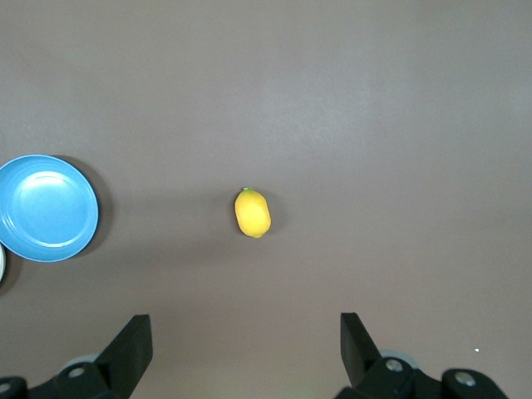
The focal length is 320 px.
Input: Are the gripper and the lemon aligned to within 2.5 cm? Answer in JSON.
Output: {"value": true}
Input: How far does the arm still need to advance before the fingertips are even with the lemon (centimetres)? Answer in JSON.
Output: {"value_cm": 39}
